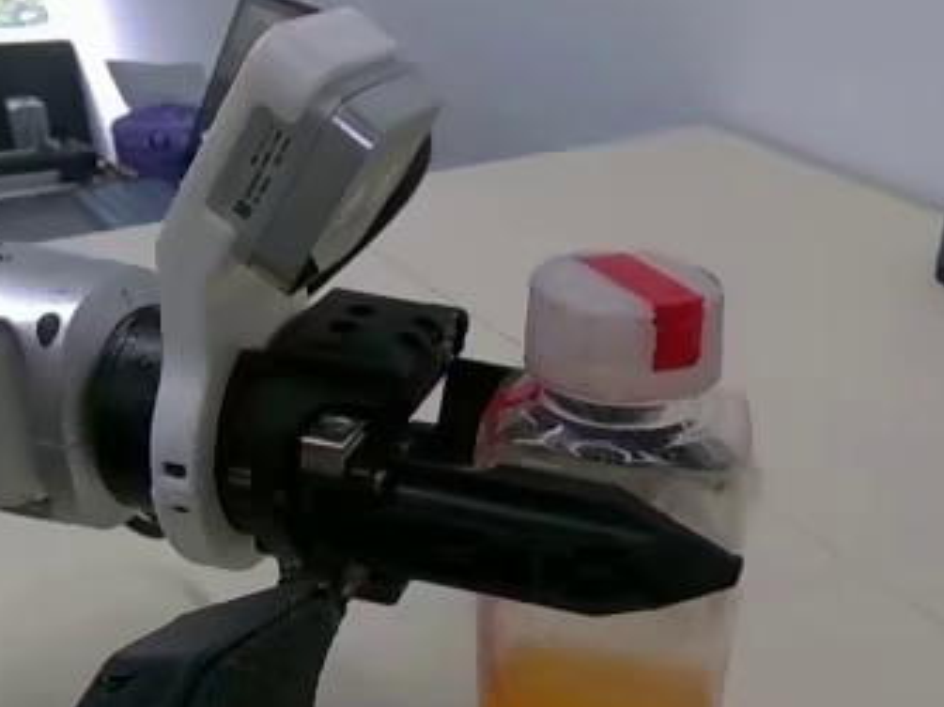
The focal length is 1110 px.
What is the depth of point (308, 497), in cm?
22.4
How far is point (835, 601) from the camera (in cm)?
39.5
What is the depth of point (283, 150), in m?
0.200
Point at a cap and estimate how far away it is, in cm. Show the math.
Position in the image: (621, 328)
Opposite edges: (528, 328), (719, 328)
Apparent size = 719 - 528 = 191 px
Real size ≈ 3.6 cm
Distance = focal length * real size / apparent size = 1110 * 3.6 / 191 = 20.9 cm
